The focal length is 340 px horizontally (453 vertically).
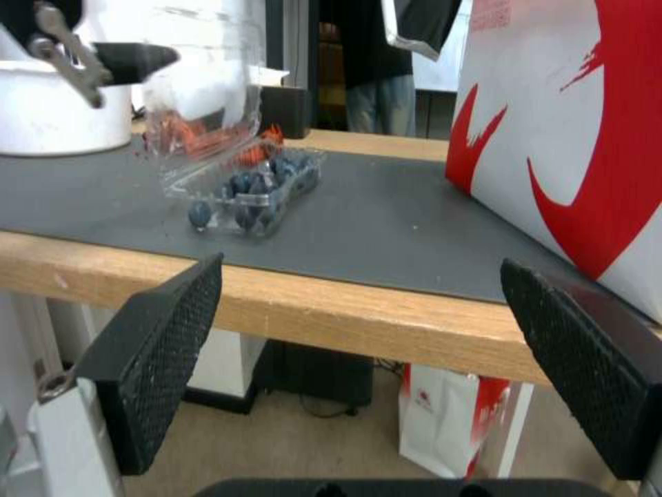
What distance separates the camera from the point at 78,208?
1.074 ft

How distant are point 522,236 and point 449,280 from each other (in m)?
0.129

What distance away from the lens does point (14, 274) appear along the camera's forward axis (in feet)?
0.816

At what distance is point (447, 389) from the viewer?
0.934 metres

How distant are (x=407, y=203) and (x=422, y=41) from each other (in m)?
0.898

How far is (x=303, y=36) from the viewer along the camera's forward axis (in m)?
1.222

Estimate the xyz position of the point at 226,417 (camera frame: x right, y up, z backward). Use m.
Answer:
(-0.368, -0.428, -1.148)

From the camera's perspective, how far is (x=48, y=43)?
19.5cm

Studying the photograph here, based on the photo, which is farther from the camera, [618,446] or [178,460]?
[178,460]

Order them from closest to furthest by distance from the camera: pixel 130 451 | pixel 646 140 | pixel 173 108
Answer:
pixel 130 451 < pixel 646 140 < pixel 173 108

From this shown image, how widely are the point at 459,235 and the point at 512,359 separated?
0.450 feet

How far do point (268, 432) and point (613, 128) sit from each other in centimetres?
110.1

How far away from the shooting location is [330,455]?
105.6 cm

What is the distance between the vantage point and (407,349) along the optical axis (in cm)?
21.0

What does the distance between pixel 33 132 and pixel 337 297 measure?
1.634 feet

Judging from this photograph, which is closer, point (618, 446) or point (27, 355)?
point (618, 446)

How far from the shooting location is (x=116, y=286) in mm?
236

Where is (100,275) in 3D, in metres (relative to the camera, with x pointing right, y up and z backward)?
(-0.166, -0.013, -0.237)

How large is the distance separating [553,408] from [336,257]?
1329 mm

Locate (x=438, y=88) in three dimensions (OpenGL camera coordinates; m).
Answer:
(0.732, 0.857, -2.339)

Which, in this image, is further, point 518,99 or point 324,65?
point 324,65

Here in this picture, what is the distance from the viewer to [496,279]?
251mm

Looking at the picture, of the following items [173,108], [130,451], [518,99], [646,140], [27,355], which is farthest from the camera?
[27,355]
